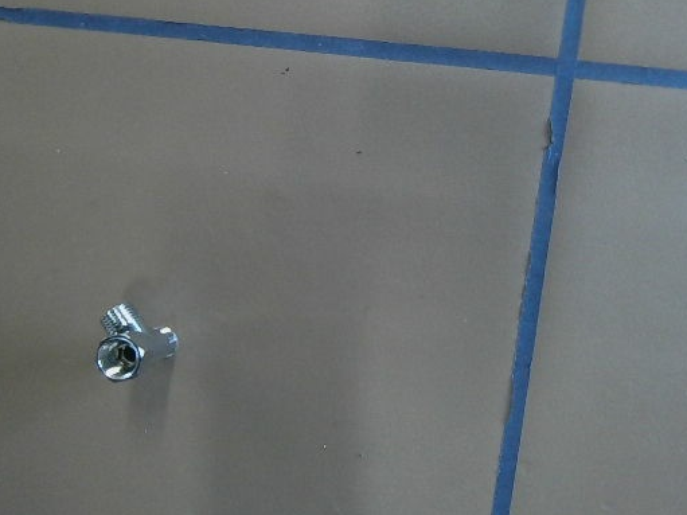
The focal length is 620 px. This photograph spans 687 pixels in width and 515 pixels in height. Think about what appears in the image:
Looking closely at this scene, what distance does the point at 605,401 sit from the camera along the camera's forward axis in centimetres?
35.5

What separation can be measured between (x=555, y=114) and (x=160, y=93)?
0.764 feet

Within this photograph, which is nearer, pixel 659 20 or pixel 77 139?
pixel 659 20

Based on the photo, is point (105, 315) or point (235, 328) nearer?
point (105, 315)

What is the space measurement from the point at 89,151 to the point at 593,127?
0.298 meters

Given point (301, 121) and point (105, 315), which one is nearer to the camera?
point (105, 315)

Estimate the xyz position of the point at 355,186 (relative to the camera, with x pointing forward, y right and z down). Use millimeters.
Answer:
(367, 7, -42)

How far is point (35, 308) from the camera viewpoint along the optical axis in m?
0.385

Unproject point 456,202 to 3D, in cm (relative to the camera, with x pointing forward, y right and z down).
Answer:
(36.2, 6.5, -3.2)

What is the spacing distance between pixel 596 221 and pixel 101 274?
29.5 cm

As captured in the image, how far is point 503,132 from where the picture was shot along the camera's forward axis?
14.13 inches

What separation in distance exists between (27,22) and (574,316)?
14.72 inches

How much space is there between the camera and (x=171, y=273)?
0.377m

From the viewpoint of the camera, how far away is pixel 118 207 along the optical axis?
1.245 feet

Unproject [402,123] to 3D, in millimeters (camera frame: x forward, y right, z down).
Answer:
(364, 34, -78)

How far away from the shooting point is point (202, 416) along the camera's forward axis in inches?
14.81

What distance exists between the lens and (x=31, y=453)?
0.386 meters

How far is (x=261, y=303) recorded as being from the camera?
14.66 inches

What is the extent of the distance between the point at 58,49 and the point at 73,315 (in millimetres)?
164

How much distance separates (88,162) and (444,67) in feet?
0.727

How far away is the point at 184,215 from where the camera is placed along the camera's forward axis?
376mm
